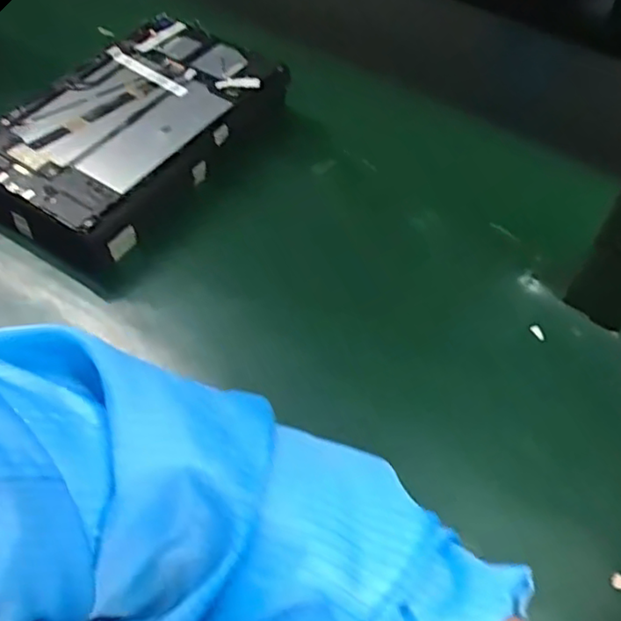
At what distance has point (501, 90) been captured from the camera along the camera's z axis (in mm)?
767

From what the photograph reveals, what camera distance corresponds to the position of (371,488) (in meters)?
0.263

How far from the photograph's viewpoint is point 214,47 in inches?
21.21

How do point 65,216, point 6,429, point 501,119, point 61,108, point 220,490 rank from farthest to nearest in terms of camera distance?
1. point 501,119
2. point 61,108
3. point 65,216
4. point 220,490
5. point 6,429

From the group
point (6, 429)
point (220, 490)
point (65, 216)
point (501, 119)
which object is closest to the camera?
point (6, 429)

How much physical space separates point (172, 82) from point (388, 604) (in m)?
0.423

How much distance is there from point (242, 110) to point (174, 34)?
0.334 ft

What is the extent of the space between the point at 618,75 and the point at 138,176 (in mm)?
595

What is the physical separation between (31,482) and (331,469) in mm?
120

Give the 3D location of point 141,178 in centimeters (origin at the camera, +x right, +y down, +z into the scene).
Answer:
(-11.8, -9.2, 45.2)

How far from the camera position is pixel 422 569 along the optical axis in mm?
236

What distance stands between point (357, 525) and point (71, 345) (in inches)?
5.06

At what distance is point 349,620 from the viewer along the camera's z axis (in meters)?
0.219

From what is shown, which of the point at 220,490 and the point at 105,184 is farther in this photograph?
the point at 105,184

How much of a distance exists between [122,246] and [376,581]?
1.043 feet

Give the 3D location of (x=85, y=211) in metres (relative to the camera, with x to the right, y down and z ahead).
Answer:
(-0.152, -0.067, 0.437)

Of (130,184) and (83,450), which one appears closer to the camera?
(83,450)

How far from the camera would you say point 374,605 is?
225 mm

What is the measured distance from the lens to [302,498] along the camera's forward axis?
25.2cm

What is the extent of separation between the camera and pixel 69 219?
43.5 cm

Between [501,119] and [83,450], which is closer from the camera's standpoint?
[83,450]

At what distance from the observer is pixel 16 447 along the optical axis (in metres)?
0.201

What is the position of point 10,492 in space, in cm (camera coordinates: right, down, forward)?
(-9.0, 5.5, 19.4)
